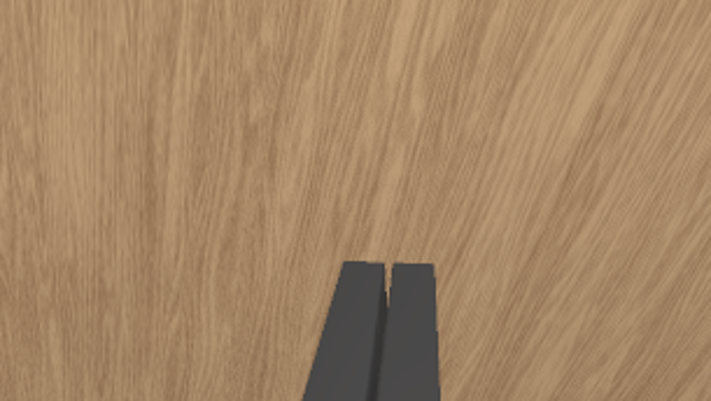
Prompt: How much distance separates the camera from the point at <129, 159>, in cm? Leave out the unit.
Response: 50.5

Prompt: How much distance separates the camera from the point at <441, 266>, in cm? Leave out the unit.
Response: 52.9

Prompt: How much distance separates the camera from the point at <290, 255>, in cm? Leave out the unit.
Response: 54.1

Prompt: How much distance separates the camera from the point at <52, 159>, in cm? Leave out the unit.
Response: 51.3

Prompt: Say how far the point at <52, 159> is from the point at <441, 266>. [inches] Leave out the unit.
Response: 8.9

